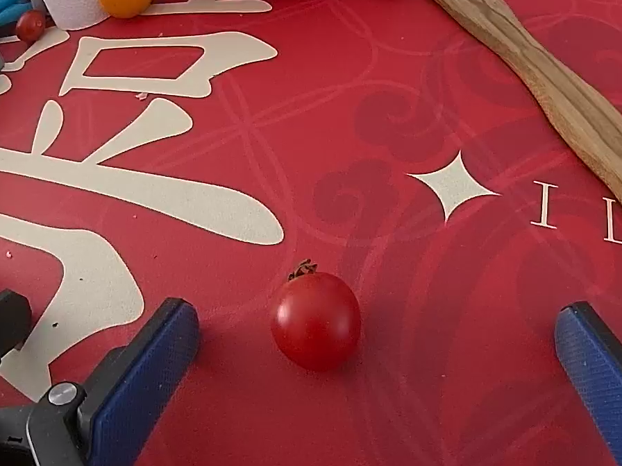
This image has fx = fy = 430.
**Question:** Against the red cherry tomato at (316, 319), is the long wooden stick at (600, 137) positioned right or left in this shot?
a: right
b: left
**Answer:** a

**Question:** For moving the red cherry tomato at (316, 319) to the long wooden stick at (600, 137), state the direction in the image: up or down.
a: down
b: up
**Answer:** b

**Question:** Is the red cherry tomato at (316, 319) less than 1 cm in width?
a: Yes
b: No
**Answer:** b

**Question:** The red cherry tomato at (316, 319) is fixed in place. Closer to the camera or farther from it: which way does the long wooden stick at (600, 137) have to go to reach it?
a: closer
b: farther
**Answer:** a

